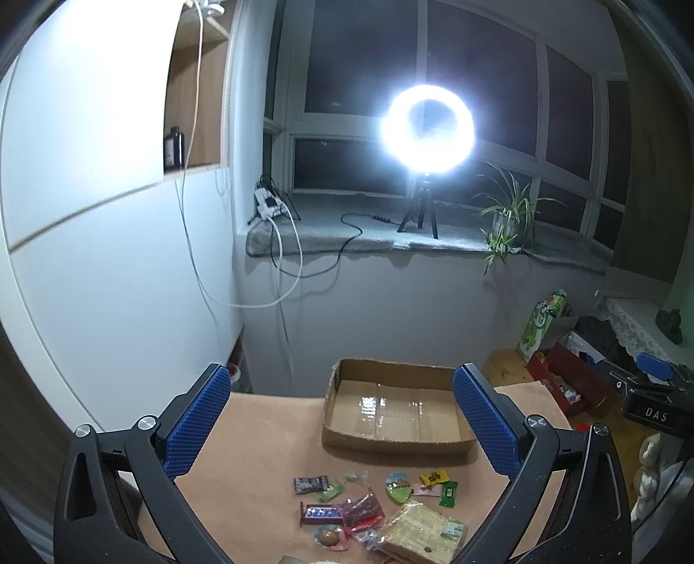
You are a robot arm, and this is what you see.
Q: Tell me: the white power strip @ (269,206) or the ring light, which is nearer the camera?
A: the ring light
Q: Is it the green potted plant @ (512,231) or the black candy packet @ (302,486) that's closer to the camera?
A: the black candy packet
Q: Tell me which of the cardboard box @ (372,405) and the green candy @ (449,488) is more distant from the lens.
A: the cardboard box
